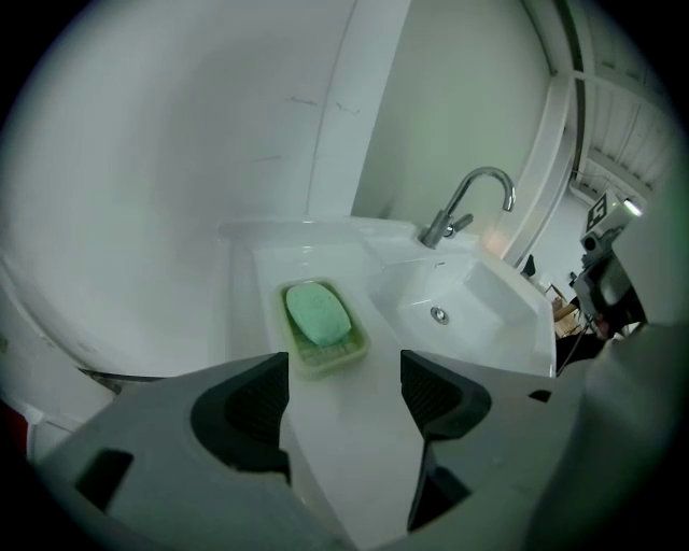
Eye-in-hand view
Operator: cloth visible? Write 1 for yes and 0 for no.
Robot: 0
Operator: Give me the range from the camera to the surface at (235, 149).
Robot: Roughly 179 mm.
